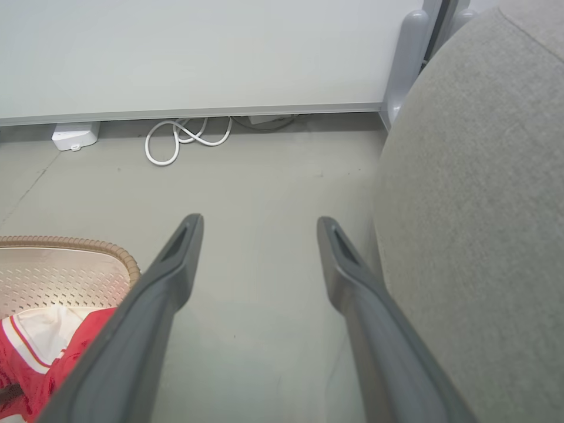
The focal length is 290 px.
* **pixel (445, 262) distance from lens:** 7.2 inches.
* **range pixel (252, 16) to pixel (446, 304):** 19.1 inches.
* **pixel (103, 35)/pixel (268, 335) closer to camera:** Pixel (268, 335).
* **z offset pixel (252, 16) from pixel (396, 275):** 7.7 inches.
